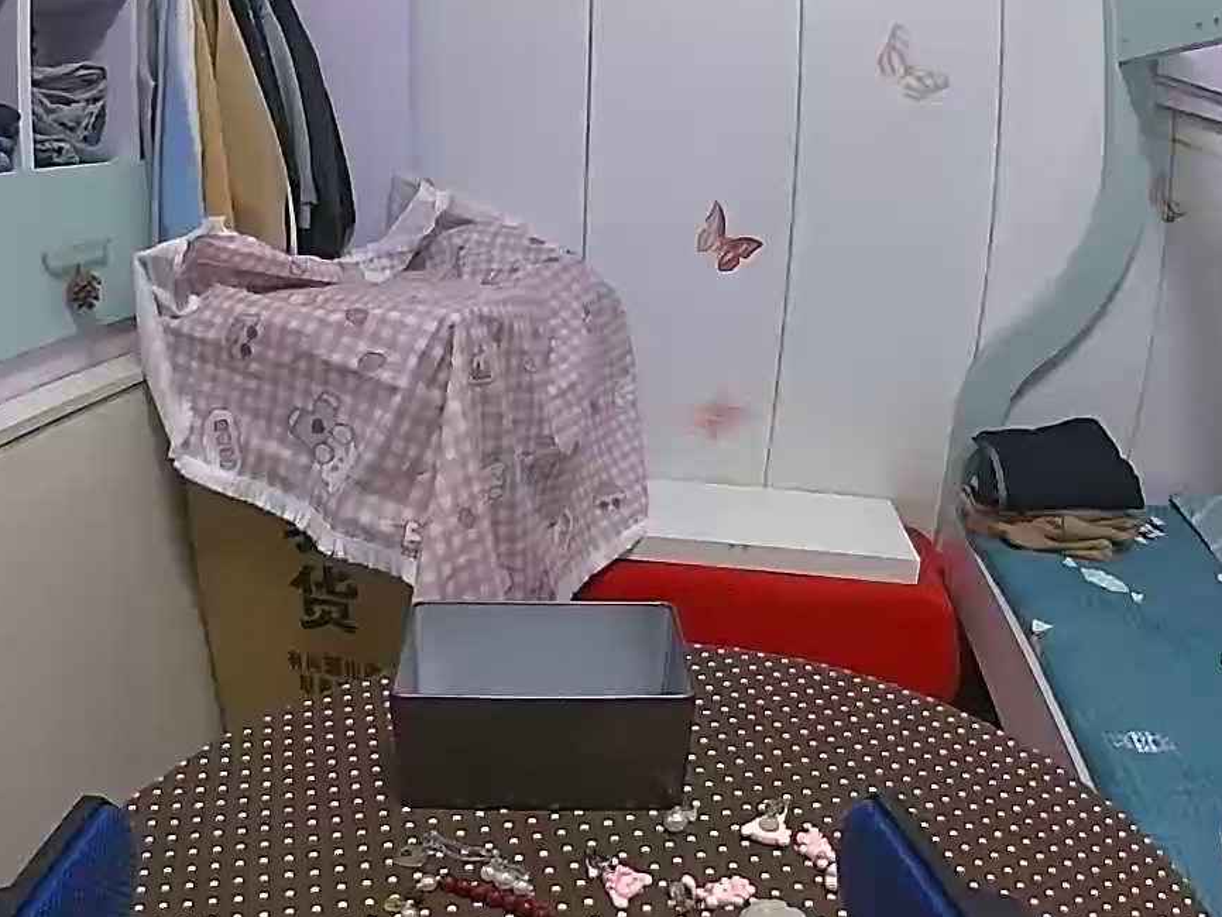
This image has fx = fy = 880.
| true width of the dark box seen at (518, 706) | 140mm. |
| distance the pink checked cloth seen at (432, 399) to the red stool seen at (879, 628) | 902mm. |
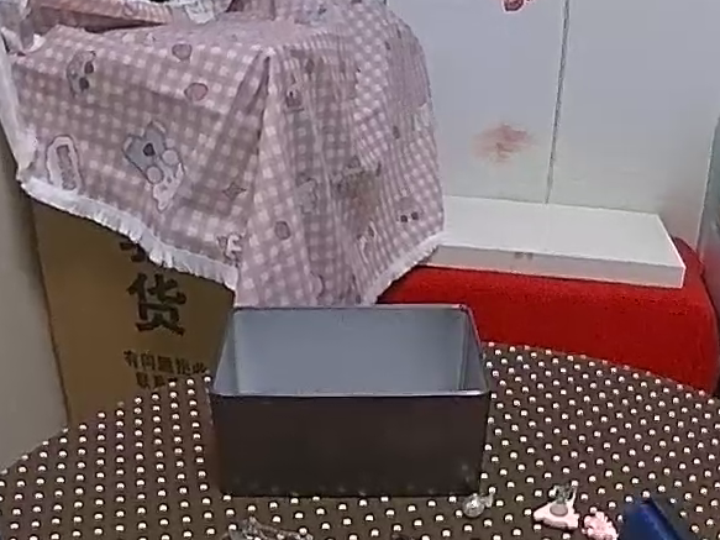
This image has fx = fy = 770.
| distance the red stool seen at (639, 326) to the dark box seen at (324, 399) | 1209mm. |
